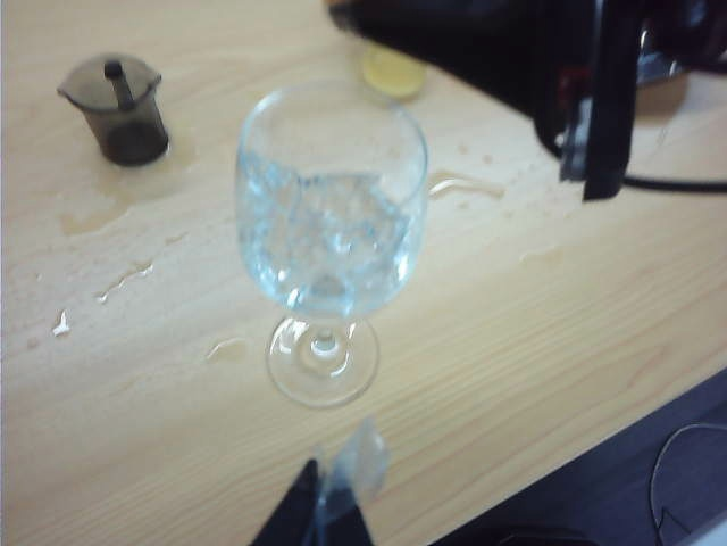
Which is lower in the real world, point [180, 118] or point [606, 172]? point [180, 118]
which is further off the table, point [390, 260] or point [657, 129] point [390, 260]
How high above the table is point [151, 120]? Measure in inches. 1.4
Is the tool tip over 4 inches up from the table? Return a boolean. true
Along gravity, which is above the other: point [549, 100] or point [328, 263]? point [549, 100]
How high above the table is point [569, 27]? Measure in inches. 9.8
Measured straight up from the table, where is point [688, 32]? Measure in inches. 9.8
